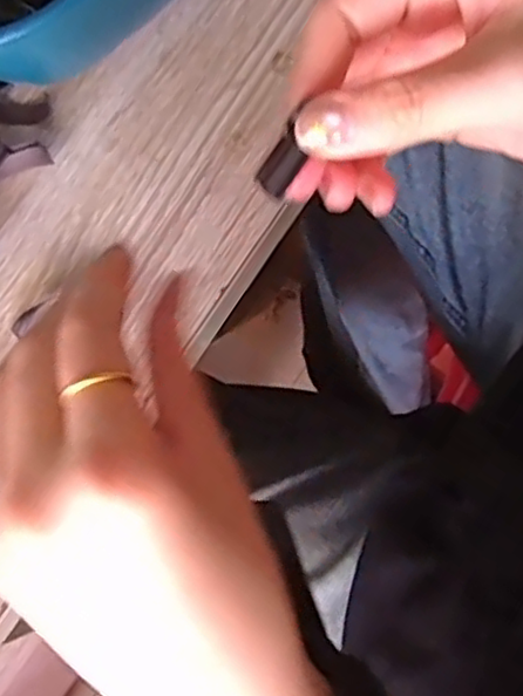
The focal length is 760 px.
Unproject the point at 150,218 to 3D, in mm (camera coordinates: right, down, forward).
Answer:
(-47, -55, 318)

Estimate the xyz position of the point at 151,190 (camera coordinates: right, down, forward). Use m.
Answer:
(-0.047, -0.068, 0.320)

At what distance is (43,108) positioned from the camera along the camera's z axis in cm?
33.2

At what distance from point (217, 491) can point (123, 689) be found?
0.057 meters

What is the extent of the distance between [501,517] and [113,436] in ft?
0.874

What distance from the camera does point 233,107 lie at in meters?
0.322

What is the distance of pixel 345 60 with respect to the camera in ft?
0.661

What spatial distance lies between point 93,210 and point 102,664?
0.609 feet

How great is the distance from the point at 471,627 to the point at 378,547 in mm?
63

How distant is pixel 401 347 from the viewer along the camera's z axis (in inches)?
29.16

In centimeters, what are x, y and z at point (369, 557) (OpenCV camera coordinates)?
(6.0, 11.4, 43.2)

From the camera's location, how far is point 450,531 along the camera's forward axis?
15.94 inches

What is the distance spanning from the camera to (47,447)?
0.598 ft

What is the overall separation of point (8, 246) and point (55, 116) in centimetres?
6.3

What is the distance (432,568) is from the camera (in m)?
0.410

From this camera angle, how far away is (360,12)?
7.95 inches

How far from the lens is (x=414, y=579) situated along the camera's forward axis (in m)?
0.415
